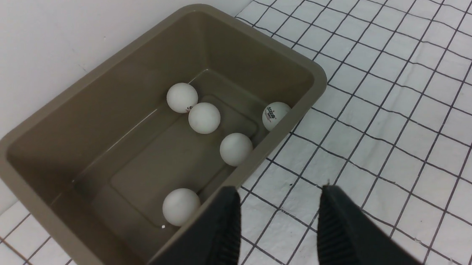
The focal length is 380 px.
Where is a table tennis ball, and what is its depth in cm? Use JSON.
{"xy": [182, 200], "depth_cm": 41.8}
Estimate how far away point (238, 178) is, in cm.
35.8
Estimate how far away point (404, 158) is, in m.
0.464
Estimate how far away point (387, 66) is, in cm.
55.0
